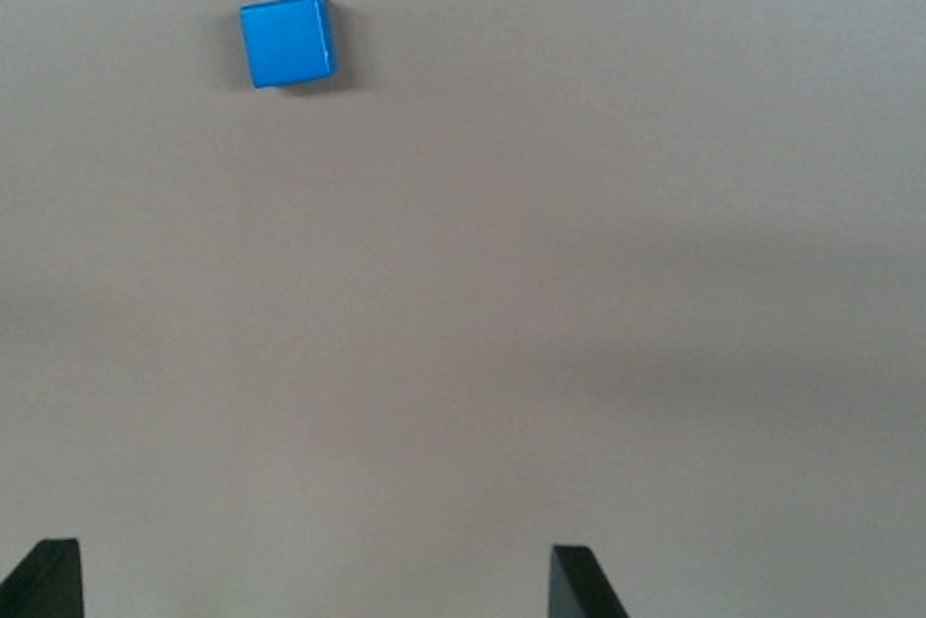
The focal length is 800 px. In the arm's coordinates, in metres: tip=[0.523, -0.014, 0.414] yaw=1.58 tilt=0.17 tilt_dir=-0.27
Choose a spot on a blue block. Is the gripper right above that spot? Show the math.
Blue block: pixel (287, 33)
Spot straight below the gripper: (383, 194)
Offset right in the picture ≈ -0.055 m
Offset up in the picture ≈ 0.110 m
Picture right, in the arm's axes = (cos(yaw), sin(yaw)) = (cos(1.58), sin(1.58)) = (-0.009, 1.000)
Picture up, in the arm's axes = (-sin(yaw), cos(yaw)) = (-1.000, -0.009)
Move = offset right × picture right + offset up × picture up = -0.055 × (-0.009, 1.000) + 0.110 × (-1.000, -0.009) = (-0.110, -0.056) m
Target = tip + move = (0.523, -0.014) + (-0.110, -0.056) = (0.413, -0.070) m
Length of the move = √((-0.110)² + (-0.056)²) = 0.123 m
Lined up (within 0.02 m)? 0.123 ≥ 0.02, so no
